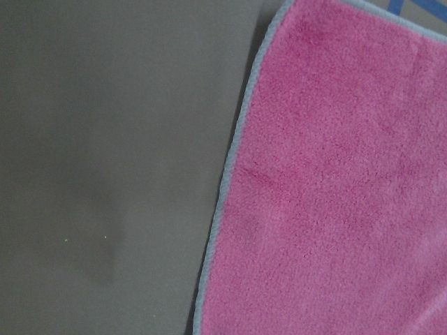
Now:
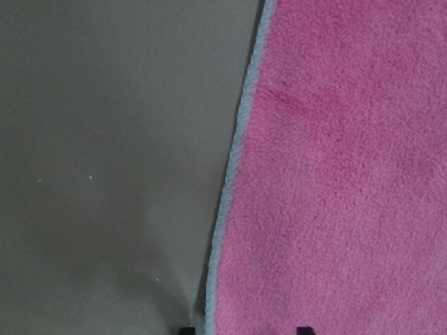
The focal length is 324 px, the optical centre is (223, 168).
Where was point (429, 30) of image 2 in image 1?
[366, 120]
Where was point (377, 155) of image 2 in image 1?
[328, 215]
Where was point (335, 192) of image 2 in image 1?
[295, 245]
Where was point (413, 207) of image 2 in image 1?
[357, 255]
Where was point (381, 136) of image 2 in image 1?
[331, 201]
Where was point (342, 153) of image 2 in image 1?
[300, 214]
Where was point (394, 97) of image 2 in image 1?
[340, 171]
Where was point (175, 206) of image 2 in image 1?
[170, 257]
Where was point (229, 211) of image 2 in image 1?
[212, 261]
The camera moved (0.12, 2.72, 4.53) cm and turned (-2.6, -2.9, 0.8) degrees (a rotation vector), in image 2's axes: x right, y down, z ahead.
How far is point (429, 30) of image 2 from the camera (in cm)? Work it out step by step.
In image 1: (366, 120)
Lens distortion: small
Without the rotation = (366, 120) rotated by (2.6, 2.9, -0.8) degrees = (387, 101)
Disparity in y = 101 − 30 = 71 px
Pixels from centre = 101 − 168 = -67 px
Depth = (focal length × move down − pixels from centre × move ahead) ÷ disparity = (324 × 2.72 − (-67) × 4.53) ÷ 71 = (881.28 − (-303.51)) ÷ 71 = 1184.79 ÷ 71 = 16.7 cm
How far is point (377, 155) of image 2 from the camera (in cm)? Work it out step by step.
In image 1: (328, 215)
Lens distortion: small
Without the rotation = (328, 215) rotated by (2.6, 2.9, -0.8) degrees = (346, 199)
Disparity in y = 199 − 155 = 44 px
Pixels from centre = 199 − 168 = 31 px
Depth = (focal length × move down − pixels from centre × move ahead) ÷ disparity = (324 × 2.72 − 31 × 4.53) ÷ 44 = (881.28 − 140.43) ÷ 44 = 740.85 ÷ 44 = 16.8 cm
